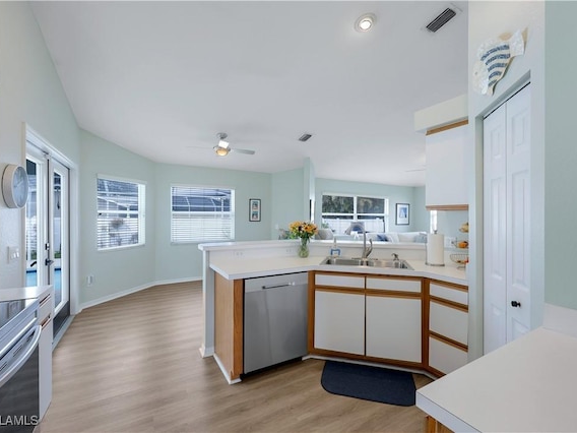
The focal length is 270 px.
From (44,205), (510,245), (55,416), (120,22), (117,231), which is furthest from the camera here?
(117,231)

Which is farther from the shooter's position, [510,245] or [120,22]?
[120,22]

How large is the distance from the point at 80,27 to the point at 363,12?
2302mm

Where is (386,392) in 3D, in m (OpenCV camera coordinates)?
(0.75, 1.34, 2.05)

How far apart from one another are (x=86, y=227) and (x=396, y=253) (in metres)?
4.24

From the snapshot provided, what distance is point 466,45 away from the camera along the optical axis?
2370 millimetres

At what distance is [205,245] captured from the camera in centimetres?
268

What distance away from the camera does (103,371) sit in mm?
2352

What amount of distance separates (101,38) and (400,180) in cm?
719

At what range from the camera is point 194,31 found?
2.24 metres

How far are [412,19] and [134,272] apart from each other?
5263mm

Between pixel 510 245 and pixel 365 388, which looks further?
pixel 365 388

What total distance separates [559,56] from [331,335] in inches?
91.8

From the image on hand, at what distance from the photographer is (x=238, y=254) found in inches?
111

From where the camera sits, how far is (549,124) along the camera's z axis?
3.31 feet

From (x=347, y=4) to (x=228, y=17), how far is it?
3.02 feet

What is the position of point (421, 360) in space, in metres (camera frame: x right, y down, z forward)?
(1.12, 1.21, 2.26)

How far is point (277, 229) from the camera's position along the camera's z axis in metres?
6.65

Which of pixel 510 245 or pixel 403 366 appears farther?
pixel 403 366

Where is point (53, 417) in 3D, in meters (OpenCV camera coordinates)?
(-1.55, 1.33, 1.82)

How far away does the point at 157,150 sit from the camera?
479 centimetres

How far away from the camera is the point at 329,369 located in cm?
237

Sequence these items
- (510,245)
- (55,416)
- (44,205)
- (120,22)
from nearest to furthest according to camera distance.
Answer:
(510,245)
(55,416)
(120,22)
(44,205)
